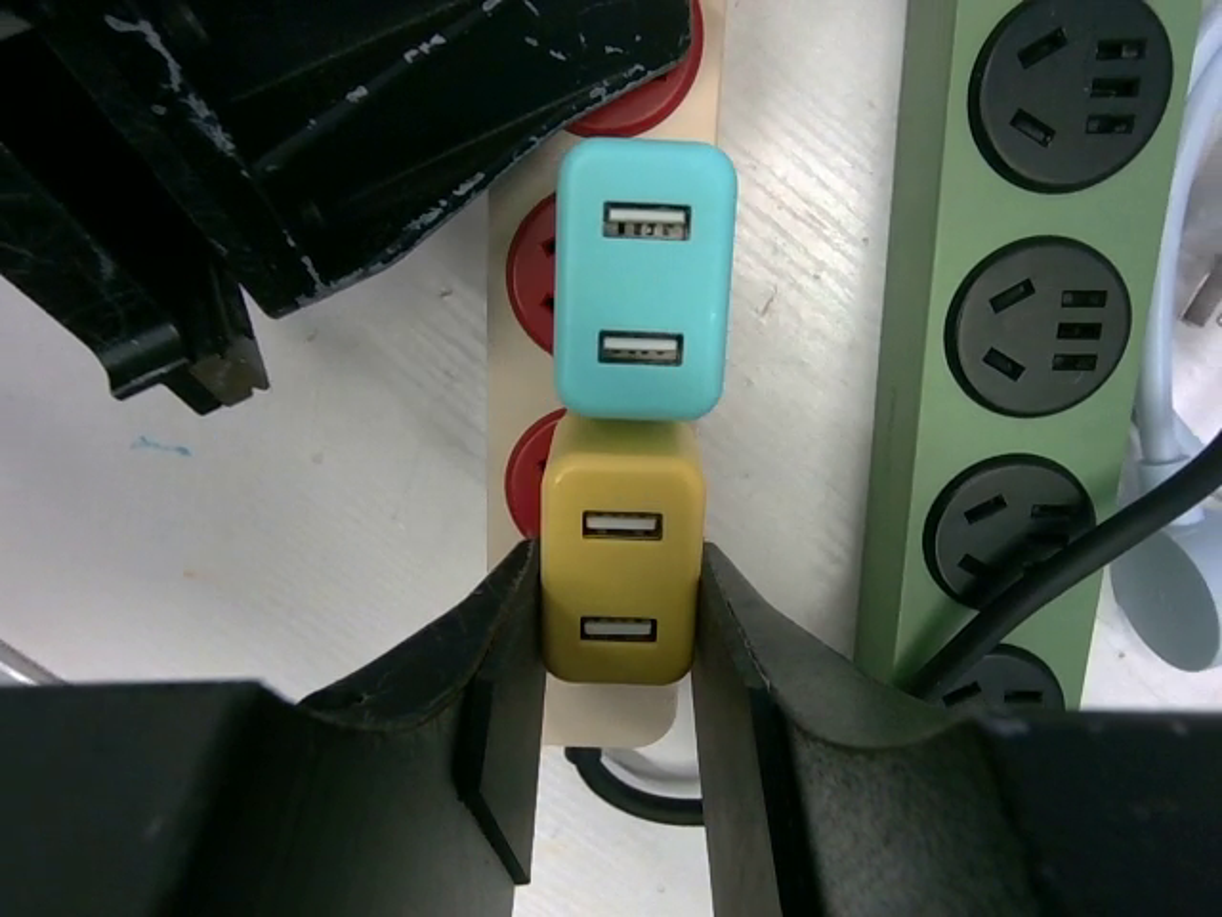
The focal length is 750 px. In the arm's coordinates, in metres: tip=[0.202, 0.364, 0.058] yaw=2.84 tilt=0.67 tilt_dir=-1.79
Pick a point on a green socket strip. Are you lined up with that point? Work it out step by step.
Green socket strip: pixel (957, 211)
Where the gripper would land if lowered vertically: (619, 560)
Offset right in the image ~ 0.066 m
Offset up in the image ~ 0.069 m
Image right, in the arm's axes = (cos(yaw), sin(yaw)) = (cos(2.84), sin(2.84)) = (-0.955, 0.297)
Image up, in the arm's axes = (-sin(yaw), cos(yaw)) = (-0.297, -0.955)
Move = offset right * image right + offset up * image up = 0.066 * (-0.955, 0.297) + 0.069 * (-0.297, -0.955) = (-0.084, -0.046) m
New position = tip + move = (0.202, 0.364) + (-0.084, -0.046) = (0.118, 0.318) m
Length of the move = sqrt((-0.084)**2 + (-0.046)**2) = 0.096 m
Lined up (within 0.02 m)? 0.096 >= 0.02, so no
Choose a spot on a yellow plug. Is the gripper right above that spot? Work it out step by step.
Yellow plug: pixel (625, 478)
Where the gripper would land if lowered vertically: (619, 560)
Offset right in the image ~ 0.002 m
Offset up in the image ~ 0.023 m
Image right, in the arm's axes = (cos(yaw), sin(yaw)) = (cos(2.84), sin(2.84)) = (-0.955, 0.297)
Image up, in the arm's axes = (-sin(yaw), cos(yaw)) = (-0.297, -0.955)
Move = offset right * image right + offset up * image up = 0.002 * (-0.955, 0.297) + 0.023 * (-0.297, -0.955) = (-0.009, -0.021) m
New position = tip + move = (0.202, 0.364) + (-0.009, -0.021) = (0.193, 0.343) m
Length of the move = sqrt((-0.009)**2 + (-0.021)**2) = 0.023 m
Lined up (within 0.02 m)? 0.023 >= 0.02, so no
